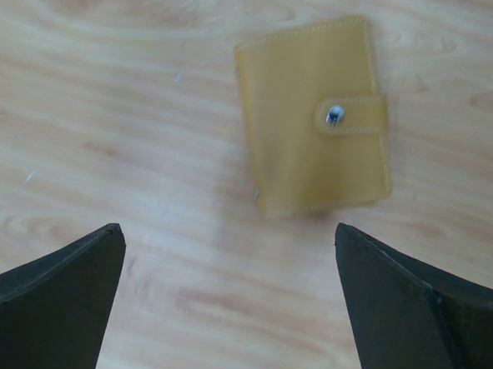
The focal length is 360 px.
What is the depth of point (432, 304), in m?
0.08
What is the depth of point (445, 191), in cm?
21.6
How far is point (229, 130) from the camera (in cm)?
22.8
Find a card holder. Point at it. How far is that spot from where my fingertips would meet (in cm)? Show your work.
Where the fingertips would meet: at (214, 234), depth ≈ 14.9 cm
Card holder: at (314, 105), depth ≈ 20.3 cm
Forward = object depth - fingertip depth = 20.3 - 14.9 = 5.4 cm
Right of the fingertips ≈ 5.5 cm
Down from the fingertips ≈ -6.7 cm
Straight-line distance = √(forward² + right² + down²) = √(5.4² + 5.5² + (-6.7)²) = 10.2 cm
